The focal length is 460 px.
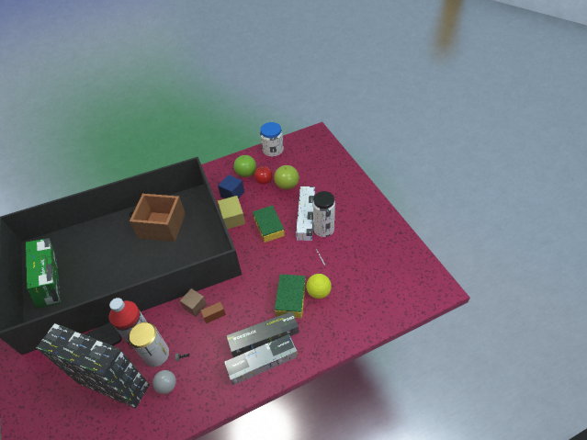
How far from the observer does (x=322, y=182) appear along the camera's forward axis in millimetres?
1513

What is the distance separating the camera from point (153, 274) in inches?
51.71

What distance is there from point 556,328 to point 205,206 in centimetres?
144.7

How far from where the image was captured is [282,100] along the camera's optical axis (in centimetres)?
284.0

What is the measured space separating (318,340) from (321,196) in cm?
39.2

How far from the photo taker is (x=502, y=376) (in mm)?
1700

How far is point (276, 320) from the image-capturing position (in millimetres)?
1163

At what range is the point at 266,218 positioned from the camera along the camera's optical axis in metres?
1.379

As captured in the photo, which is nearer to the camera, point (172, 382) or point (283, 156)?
point (172, 382)

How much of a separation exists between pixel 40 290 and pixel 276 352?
2.121ft

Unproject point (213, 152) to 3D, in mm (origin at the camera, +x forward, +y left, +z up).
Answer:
(2566, 450, 377)

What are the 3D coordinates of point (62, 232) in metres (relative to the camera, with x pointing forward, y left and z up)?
(1.430, 0.725, -0.040)

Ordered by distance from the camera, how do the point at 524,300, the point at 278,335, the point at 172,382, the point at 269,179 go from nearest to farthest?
the point at 172,382 < the point at 278,335 < the point at 269,179 < the point at 524,300

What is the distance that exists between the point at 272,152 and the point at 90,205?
611 mm

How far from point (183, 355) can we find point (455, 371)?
1.082 metres

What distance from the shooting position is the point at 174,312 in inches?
48.60

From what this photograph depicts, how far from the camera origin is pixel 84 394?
1.107 metres

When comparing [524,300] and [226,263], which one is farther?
[524,300]

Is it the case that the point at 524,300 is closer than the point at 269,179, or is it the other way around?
the point at 269,179

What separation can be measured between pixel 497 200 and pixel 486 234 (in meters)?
0.232

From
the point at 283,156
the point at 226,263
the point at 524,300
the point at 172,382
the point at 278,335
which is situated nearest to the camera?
the point at 172,382

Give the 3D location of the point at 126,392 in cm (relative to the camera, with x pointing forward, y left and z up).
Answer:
(101.8, 37.3, -38.5)

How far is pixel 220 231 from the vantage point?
1401 millimetres
